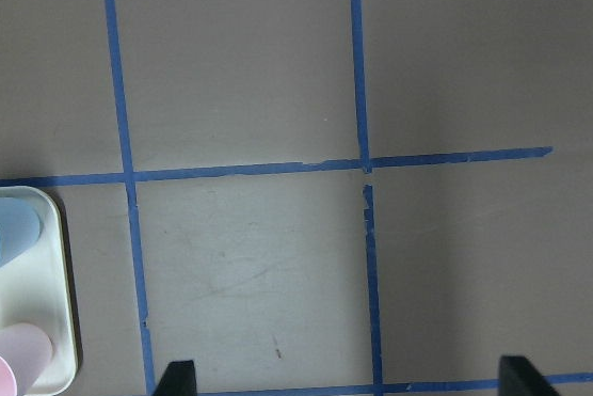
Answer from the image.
Q: Lateral shift needed to align the end effector with the pale blue IKEA cup at (0,226)?
[a] right 28 centimeters
[b] left 28 centimeters
A: b
Q: I want to know how far the pale blue IKEA cup at (0,226) is from the camera.
[a] 10 centimeters
[b] 43 centimeters
[c] 21 centimeters
A: b
